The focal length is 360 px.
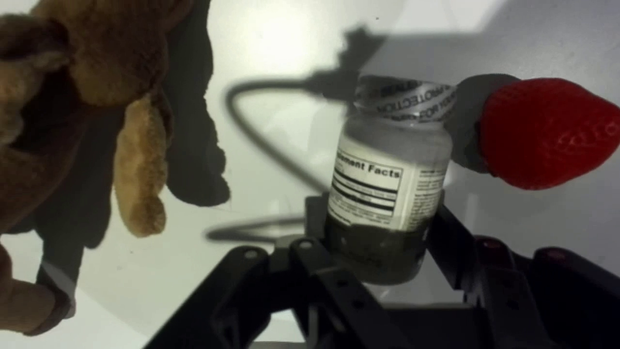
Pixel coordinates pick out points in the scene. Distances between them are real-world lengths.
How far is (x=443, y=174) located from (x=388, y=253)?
39 mm

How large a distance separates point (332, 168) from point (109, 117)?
12.2 cm

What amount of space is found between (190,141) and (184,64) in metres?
0.039

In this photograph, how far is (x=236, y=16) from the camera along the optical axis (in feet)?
0.546

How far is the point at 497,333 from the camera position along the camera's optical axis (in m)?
0.075

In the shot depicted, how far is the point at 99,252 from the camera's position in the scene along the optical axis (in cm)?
21.6

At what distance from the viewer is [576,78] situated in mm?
157

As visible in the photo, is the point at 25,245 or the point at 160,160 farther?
the point at 25,245

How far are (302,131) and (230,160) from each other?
0.138ft

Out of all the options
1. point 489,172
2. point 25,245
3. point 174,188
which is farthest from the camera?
point 25,245

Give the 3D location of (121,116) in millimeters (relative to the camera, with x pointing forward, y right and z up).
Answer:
(188, -100, 32)

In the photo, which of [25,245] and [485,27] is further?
[25,245]

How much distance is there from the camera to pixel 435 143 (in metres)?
0.134

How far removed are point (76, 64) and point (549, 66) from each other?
190mm

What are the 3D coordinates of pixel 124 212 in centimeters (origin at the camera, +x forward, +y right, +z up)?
(14.7, -7.7, -1.4)

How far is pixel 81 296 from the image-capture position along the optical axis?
0.749 ft

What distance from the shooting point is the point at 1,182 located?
0.142m

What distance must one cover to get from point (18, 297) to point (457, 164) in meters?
0.246

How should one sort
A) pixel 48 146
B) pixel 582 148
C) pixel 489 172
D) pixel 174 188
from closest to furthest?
pixel 582 148, pixel 48 146, pixel 489 172, pixel 174 188

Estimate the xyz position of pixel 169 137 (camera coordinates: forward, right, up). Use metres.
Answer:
(0.161, -0.065, 0.018)

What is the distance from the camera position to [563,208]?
0.175 m

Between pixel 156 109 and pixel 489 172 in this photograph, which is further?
pixel 489 172

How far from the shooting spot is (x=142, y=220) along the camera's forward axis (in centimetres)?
14.6
